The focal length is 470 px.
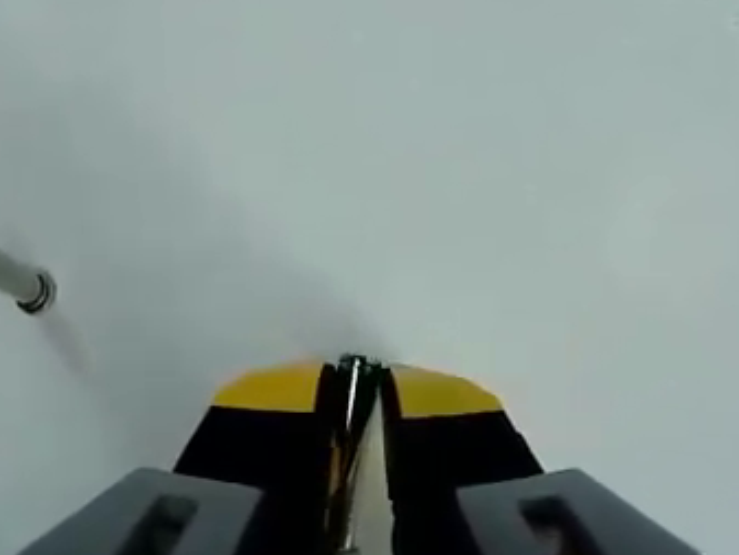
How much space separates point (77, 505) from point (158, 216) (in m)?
0.10

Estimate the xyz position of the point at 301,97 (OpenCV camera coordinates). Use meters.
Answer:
(-0.026, -0.069, 0.168)

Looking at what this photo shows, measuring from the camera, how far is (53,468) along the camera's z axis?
0.11 metres

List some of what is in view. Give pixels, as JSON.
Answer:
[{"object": "pin", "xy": [349, 477]}]

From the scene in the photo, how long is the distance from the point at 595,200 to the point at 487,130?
5.0 centimetres

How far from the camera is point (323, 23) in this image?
0.605 feet

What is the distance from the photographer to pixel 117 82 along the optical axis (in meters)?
0.16

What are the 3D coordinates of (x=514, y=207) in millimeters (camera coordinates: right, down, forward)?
(51, -23, 157)

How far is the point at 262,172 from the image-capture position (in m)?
0.15

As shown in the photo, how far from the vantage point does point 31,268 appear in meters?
0.12

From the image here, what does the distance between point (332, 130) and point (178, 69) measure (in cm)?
7.4

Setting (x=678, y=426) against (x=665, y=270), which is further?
(x=665, y=270)

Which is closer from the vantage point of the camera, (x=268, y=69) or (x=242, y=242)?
(x=242, y=242)

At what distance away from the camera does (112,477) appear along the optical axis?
114 millimetres

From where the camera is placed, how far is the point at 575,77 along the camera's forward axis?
0.18 m

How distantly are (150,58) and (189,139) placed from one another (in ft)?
0.18

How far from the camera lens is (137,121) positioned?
15.8cm

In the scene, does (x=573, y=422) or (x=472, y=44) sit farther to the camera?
(x=472, y=44)
